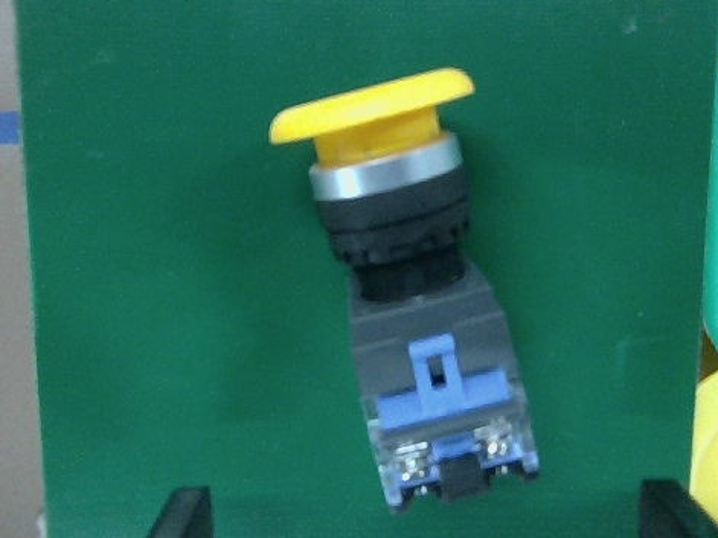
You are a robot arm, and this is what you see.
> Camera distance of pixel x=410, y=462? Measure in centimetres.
13.6 centimetres
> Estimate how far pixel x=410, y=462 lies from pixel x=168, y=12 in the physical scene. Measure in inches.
4.1 inches
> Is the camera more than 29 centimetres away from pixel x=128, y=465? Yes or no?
No
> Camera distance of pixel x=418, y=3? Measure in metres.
0.149 metres
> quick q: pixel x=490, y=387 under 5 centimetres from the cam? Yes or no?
No
